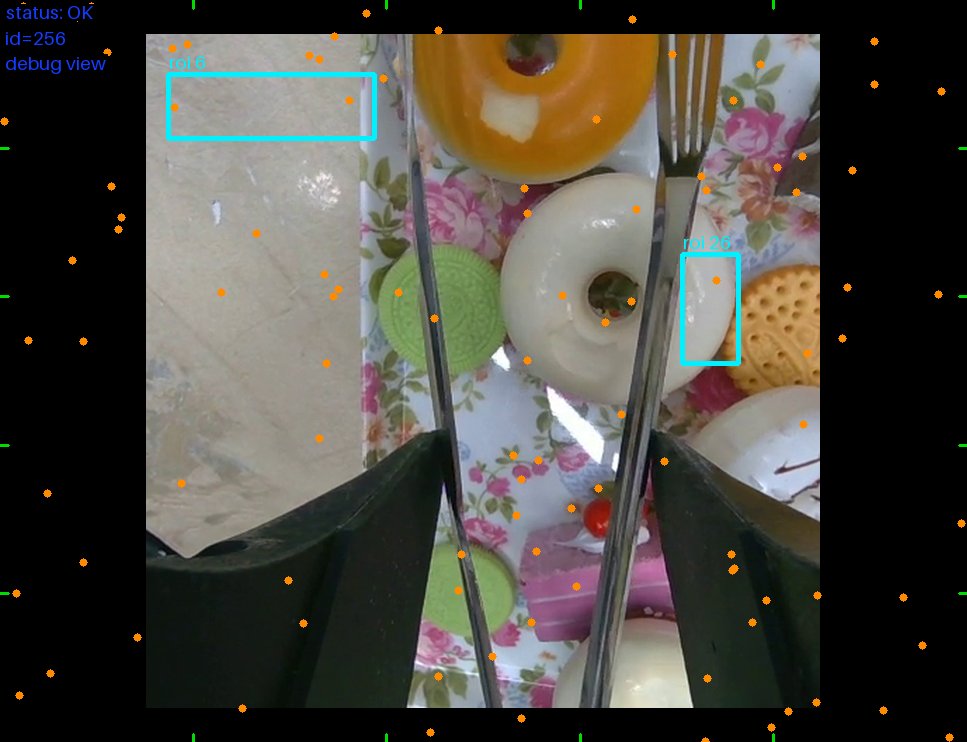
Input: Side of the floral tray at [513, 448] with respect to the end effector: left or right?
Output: Left.
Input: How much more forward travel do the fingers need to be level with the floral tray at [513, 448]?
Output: 3.3 cm.
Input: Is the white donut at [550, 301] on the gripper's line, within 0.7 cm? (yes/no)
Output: No.
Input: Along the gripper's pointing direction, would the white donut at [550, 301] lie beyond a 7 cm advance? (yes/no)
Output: No.
